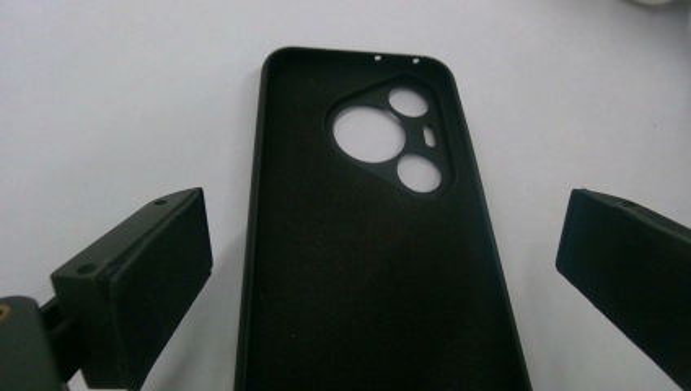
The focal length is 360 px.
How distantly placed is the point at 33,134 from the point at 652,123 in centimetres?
26.4

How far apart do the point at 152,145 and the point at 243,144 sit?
0.032 metres

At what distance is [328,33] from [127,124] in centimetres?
9.7

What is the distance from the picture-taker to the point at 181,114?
13.4 cm

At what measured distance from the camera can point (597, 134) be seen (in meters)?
0.163

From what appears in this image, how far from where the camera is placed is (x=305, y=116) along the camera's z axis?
13.7 cm

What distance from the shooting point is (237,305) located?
0.341 ft

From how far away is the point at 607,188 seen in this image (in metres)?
0.148

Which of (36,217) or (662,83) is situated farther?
(662,83)

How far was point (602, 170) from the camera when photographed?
0.499 ft

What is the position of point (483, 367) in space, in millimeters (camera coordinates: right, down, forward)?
(40, 50, 102)

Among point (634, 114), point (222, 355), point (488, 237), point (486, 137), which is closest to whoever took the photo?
point (222, 355)

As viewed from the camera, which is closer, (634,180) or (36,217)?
(36,217)

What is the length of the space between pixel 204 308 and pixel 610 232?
105mm

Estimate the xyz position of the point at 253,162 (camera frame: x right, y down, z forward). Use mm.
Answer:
(-32, -12, 122)

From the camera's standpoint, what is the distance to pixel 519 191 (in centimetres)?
14.0

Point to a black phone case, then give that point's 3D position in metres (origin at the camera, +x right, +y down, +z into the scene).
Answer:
(370, 245), at (0.008, 0.016, 0.117)

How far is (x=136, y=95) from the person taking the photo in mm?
135
